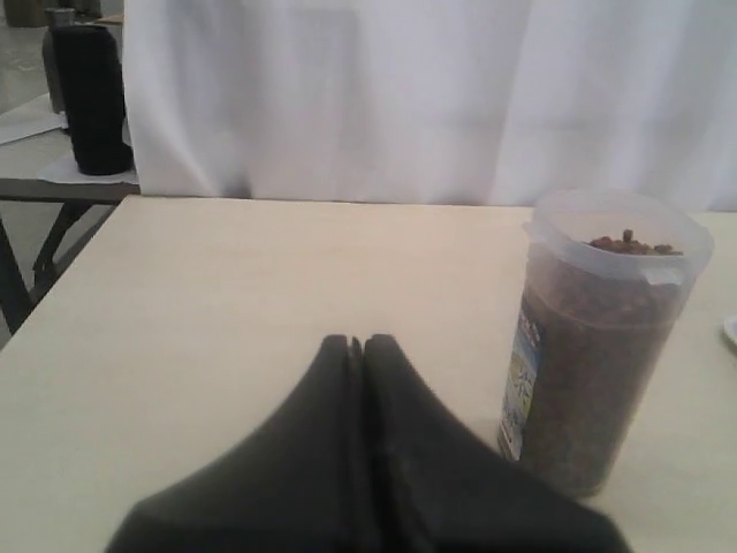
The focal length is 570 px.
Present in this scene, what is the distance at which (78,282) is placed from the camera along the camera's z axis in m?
0.520

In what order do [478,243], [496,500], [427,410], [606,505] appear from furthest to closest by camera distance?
1. [478,243]
2. [606,505]
3. [427,410]
4. [496,500]

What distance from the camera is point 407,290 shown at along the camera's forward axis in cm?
52.6

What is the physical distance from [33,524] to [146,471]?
61 mm

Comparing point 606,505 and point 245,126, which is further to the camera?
point 245,126

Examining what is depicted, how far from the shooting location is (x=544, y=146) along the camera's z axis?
2.182ft

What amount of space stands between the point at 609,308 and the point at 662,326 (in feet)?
0.092

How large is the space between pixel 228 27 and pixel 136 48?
0.321 ft

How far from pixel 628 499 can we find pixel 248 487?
339mm

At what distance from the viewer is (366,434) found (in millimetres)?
101

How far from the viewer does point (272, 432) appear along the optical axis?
76 millimetres

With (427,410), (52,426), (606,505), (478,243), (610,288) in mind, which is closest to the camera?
(427,410)

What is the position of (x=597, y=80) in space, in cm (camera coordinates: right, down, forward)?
(25.3, -18.7, 62.6)

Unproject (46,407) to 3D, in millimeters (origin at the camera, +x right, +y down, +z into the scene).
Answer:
(-214, 105, 384)

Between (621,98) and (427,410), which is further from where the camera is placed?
(621,98)

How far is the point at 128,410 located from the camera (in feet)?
1.257

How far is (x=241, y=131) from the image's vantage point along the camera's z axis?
63.8cm

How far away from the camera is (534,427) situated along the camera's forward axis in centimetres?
31.0

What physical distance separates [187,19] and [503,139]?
365 mm

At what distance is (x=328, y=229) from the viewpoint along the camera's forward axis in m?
0.634

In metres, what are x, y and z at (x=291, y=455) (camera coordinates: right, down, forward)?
(-0.009, 0.025, 0.070)

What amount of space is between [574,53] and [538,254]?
0.421 metres

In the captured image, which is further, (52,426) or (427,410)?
(52,426)
